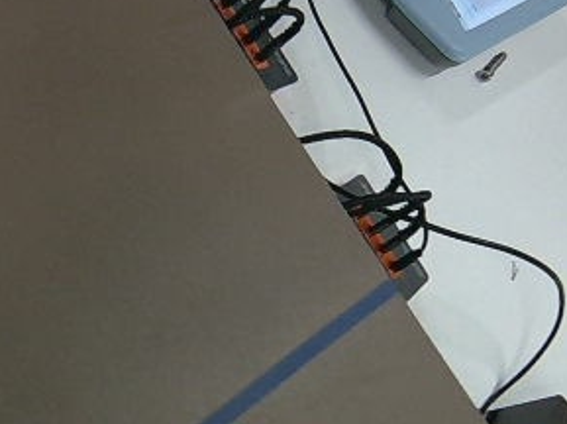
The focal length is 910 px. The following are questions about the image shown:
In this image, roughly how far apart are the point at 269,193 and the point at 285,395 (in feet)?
0.377

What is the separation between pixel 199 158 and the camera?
0.497 m

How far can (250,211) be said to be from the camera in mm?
504

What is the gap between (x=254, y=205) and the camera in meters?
0.506

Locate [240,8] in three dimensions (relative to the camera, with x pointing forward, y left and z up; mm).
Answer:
(622, 30, 135)

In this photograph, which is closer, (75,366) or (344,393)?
(75,366)

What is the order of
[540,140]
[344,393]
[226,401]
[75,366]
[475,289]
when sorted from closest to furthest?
[75,366], [226,401], [344,393], [475,289], [540,140]

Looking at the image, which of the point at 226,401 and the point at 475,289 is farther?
the point at 475,289

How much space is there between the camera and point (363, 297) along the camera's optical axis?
20.63 inches

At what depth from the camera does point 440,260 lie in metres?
0.711

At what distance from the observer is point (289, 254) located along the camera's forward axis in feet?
1.664

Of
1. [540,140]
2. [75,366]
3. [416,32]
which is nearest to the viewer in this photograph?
[75,366]

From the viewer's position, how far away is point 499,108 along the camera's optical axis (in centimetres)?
81.2

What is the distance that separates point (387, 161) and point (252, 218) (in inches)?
6.45

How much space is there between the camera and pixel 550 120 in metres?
0.844

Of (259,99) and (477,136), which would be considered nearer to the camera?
(259,99)

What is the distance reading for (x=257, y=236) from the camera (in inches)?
19.68

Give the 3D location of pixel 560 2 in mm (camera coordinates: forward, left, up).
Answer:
(849, -243, 183)

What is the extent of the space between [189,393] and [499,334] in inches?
13.60

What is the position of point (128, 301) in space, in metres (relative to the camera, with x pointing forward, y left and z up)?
(0.445, 0.077, -0.044)

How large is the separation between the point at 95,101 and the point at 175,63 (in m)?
0.058

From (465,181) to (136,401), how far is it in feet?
1.350

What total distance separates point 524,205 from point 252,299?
0.375 m
